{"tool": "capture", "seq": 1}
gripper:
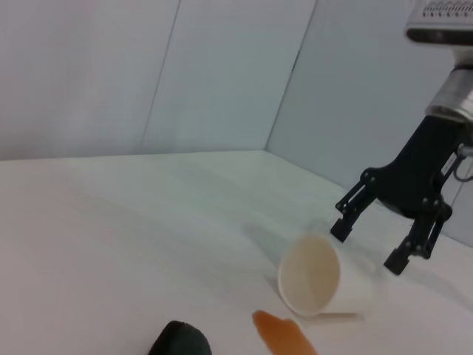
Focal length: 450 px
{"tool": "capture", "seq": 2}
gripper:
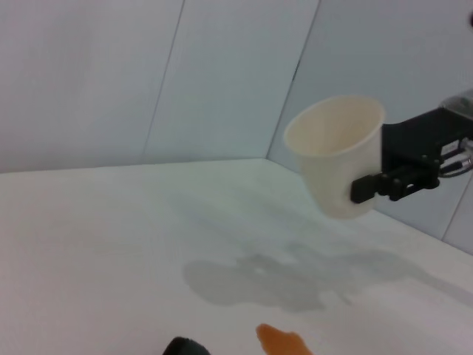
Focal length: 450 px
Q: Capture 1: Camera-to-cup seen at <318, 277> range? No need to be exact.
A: The cup seen at <318, 277> sits 0.41 metres from the camera.
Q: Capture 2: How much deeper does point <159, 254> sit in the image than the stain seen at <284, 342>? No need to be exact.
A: Point <159, 254> is more remote from the camera than the stain seen at <284, 342> by 0.06 metres.
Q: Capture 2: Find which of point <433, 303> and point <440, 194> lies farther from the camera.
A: Of point <433, 303> and point <440, 194>, the camera is farther from point <440, 194>.
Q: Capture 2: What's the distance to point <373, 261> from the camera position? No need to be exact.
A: Point <373, 261> is at a depth of 0.63 metres.
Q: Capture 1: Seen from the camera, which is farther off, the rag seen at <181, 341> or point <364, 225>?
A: Of the rag seen at <181, 341> and point <364, 225>, the one with the larger depth is point <364, 225>.
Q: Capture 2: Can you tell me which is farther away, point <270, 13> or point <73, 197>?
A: Of the two, point <270, 13> and point <73, 197>, the farther is point <270, 13>.
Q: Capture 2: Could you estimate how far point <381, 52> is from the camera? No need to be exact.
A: The distance from the camera to point <381, 52> is 0.87 metres.
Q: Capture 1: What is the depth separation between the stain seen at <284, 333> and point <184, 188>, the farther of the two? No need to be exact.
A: The additional distance from the camera to point <184, 188>, beyond the stain seen at <284, 333>, is 0.23 metres.
